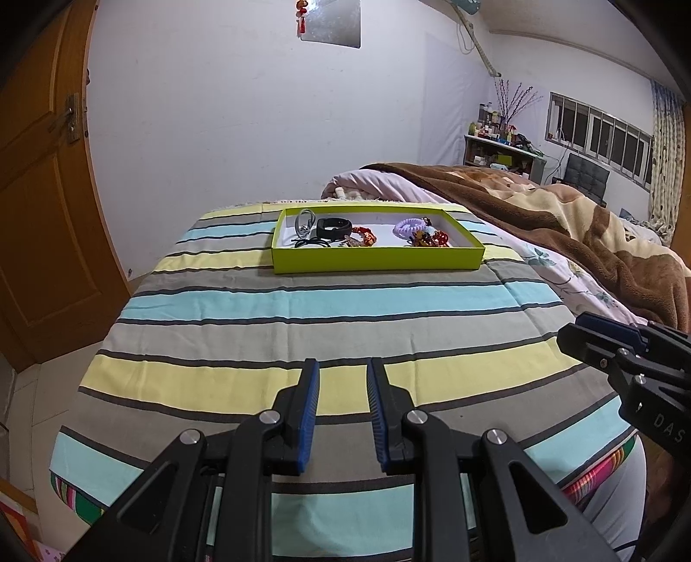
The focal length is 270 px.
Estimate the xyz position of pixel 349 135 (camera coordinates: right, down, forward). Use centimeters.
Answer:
(4.6, -96.1, 137.5)

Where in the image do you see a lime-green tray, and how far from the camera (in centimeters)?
[375, 261], 31.3 centimeters

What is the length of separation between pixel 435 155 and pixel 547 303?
2.04m

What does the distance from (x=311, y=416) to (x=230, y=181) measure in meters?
1.35

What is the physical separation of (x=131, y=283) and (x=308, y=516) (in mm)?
1417

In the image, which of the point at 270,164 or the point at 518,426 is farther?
the point at 270,164

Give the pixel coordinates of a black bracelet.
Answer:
[332, 226]

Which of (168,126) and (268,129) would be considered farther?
(268,129)

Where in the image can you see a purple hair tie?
(409, 225)

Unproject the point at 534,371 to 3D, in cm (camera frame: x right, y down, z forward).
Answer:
(18.4, 7.1, 19.8)

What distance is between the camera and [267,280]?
303mm

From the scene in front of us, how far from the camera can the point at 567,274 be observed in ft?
1.43

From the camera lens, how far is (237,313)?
25.6cm

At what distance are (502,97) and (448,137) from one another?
934 millimetres

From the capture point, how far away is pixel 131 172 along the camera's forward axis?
816 millimetres

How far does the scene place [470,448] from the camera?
0.204 ft

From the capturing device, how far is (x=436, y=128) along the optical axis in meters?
1.72

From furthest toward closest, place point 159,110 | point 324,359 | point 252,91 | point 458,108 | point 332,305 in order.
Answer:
point 458,108 → point 252,91 → point 159,110 → point 332,305 → point 324,359

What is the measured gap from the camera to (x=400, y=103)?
1.42 meters

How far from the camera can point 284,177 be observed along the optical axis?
1315 mm
